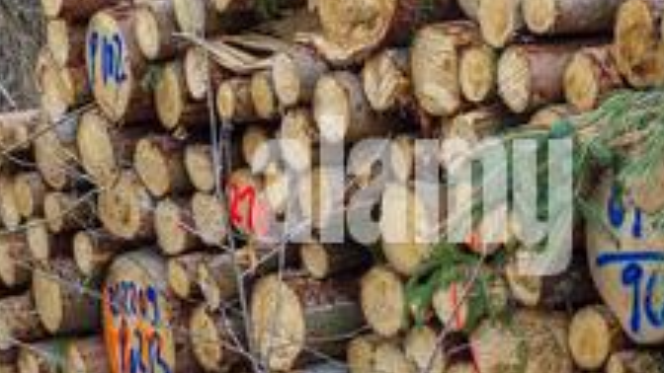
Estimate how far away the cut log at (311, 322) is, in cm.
407.8
